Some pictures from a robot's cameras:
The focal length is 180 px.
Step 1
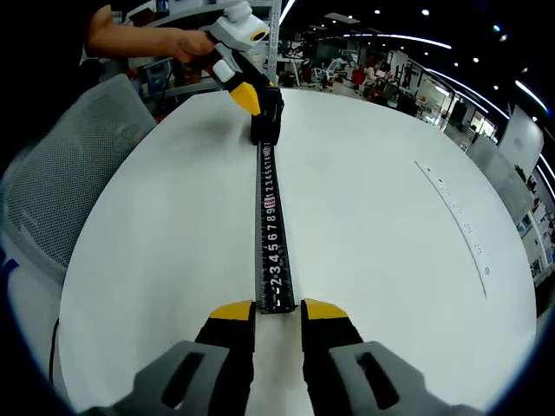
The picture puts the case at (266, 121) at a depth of 9.4 inches.
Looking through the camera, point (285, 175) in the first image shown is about 8.8 inches away.
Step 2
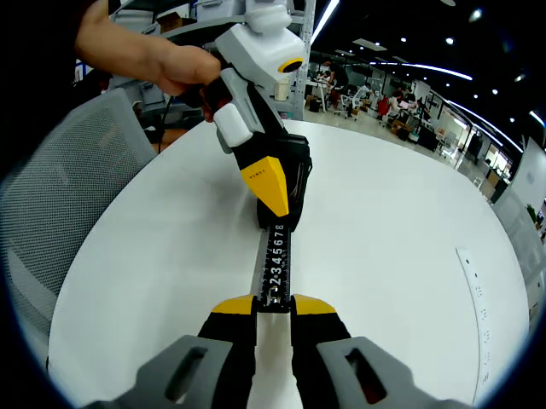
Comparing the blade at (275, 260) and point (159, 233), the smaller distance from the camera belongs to the blade at (275, 260).
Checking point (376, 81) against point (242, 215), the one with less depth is point (242, 215).
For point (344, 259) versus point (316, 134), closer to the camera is point (344, 259).
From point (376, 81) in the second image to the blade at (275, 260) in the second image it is 242.3 inches.
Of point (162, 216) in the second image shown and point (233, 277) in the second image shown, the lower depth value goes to point (233, 277) in the second image shown.
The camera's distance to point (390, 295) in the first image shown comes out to 5.2 inches.
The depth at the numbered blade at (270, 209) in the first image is 6.7 inches.
